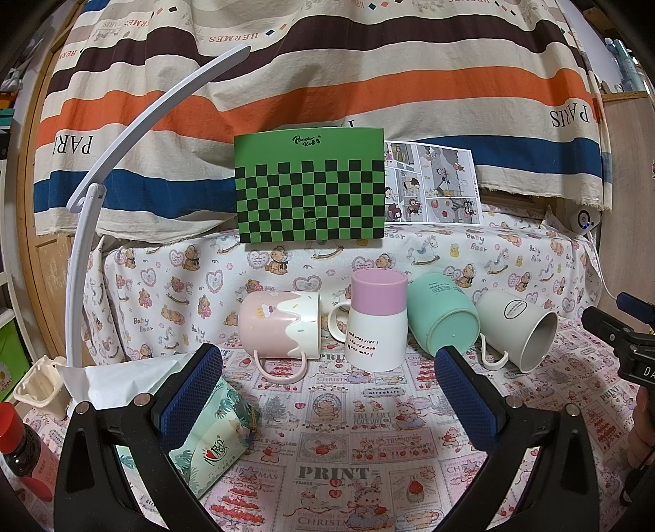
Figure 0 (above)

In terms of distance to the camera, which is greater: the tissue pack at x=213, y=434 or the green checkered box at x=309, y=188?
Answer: green checkered box
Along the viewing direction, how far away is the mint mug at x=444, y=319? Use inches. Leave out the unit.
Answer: 10.0
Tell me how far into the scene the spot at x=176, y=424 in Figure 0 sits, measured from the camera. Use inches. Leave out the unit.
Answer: 2.4
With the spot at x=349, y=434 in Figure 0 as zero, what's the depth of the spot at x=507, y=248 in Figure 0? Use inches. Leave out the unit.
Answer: 4.9
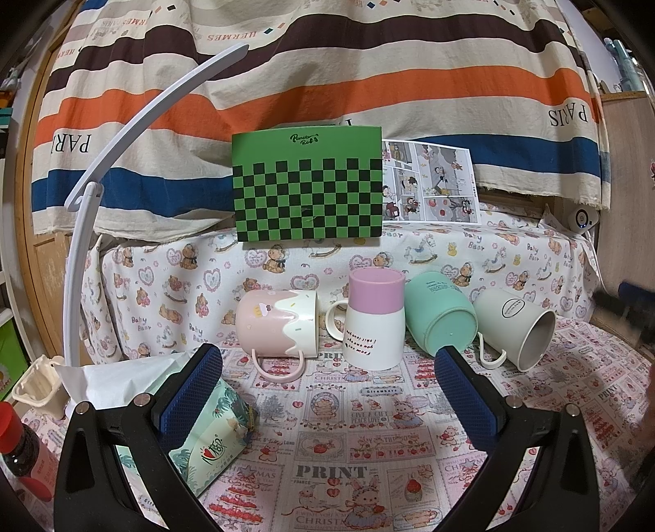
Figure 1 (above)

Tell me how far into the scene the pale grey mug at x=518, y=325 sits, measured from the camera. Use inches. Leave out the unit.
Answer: 8.8
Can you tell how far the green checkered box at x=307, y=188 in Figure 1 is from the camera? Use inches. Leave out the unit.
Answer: 10.8
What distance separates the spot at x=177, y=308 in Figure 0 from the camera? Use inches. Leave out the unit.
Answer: 13.5
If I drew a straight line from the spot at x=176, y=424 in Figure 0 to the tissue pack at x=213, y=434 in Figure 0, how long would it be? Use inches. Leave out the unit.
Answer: 4.6
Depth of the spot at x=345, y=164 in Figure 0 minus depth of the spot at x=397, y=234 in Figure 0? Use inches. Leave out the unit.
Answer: -2.1
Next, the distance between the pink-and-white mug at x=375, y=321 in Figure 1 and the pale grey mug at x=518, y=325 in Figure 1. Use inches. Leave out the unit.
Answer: 6.8
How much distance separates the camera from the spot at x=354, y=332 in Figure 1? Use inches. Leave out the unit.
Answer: 10.9
